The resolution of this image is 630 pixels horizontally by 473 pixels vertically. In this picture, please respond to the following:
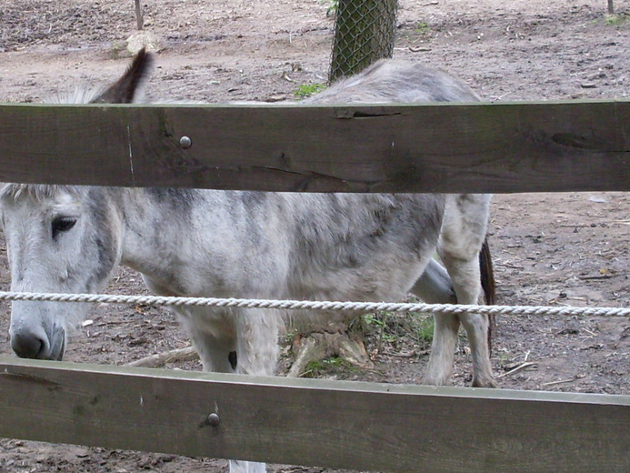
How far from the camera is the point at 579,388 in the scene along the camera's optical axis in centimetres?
446

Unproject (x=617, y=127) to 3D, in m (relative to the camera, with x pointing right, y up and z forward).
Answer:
(0.58, 0.21, 2.08)

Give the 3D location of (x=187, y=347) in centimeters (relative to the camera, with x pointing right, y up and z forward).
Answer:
(-60, -51, 498)

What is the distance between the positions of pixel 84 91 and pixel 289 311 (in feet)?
3.48

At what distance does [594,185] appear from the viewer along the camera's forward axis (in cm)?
213

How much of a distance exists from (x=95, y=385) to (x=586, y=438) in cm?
111

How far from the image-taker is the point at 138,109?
91.1 inches

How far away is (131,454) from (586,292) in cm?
250

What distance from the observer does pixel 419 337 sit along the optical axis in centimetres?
541

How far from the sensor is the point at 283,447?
241cm

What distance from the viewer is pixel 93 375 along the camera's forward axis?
98.7 inches

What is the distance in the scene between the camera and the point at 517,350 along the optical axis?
5.07 m

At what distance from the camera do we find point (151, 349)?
513cm

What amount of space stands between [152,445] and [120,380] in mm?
167

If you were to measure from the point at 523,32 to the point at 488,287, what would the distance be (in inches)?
274

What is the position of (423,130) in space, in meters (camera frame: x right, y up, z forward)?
(0.22, 0.22, 2.18)

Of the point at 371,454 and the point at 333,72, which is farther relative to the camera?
the point at 333,72

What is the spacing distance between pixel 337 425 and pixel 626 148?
2.81 ft

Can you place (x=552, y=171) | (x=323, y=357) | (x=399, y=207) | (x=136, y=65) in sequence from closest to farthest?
1. (x=552, y=171)
2. (x=136, y=65)
3. (x=399, y=207)
4. (x=323, y=357)

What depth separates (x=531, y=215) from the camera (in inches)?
267

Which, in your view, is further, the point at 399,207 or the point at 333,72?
the point at 333,72

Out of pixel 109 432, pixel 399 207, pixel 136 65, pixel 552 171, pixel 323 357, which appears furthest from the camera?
pixel 323 357

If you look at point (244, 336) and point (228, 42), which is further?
point (228, 42)
